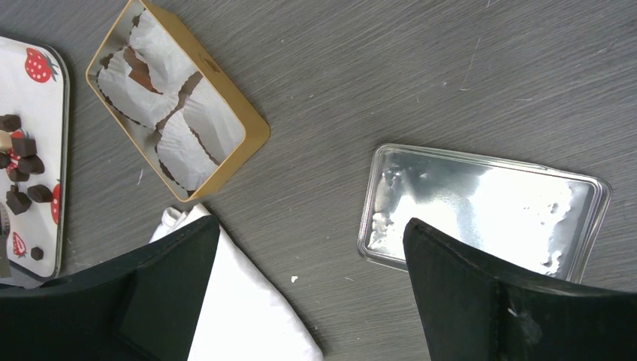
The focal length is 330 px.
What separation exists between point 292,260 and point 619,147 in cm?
31.6

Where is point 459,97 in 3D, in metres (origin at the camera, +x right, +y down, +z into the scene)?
(0.130, -0.078, 0.290)

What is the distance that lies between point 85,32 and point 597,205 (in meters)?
0.588

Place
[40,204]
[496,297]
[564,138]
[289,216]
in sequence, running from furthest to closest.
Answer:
1. [40,204]
2. [289,216]
3. [564,138]
4. [496,297]

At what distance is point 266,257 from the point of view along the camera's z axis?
38.3cm

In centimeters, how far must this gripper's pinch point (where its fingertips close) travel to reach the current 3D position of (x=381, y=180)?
18.9

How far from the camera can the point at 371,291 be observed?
348 millimetres

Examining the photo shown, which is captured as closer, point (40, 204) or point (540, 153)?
point (540, 153)

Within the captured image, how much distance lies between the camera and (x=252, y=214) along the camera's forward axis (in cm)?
38.0

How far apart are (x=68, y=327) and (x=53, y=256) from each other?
1.899 feet

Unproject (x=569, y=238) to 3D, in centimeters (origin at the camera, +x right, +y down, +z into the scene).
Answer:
(22.3, 4.7, 28.0)

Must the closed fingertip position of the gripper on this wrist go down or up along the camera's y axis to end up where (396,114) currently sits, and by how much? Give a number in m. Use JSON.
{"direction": "up", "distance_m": 0.085}

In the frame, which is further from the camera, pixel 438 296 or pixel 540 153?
pixel 540 153

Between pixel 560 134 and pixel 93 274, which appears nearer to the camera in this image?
pixel 93 274

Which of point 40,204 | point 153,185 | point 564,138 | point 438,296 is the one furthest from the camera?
point 40,204

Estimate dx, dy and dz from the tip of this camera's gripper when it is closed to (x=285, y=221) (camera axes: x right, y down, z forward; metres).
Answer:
(-0.030, 0.024, 0.218)

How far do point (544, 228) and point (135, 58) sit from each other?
45.5 cm

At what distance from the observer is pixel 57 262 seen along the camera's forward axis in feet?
1.604

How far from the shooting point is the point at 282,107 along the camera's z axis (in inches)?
13.57

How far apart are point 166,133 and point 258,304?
22.6 cm

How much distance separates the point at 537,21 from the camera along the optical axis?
261 millimetres

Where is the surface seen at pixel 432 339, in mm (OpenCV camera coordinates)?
(42, 55, 114)

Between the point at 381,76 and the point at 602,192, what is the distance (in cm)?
21.0

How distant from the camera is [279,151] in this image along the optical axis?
1.164 ft

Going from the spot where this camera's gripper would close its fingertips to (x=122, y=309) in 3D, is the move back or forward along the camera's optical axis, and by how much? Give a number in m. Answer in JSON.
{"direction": "back", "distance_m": 0.073}

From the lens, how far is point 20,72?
454mm

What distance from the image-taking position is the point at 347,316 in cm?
36.2
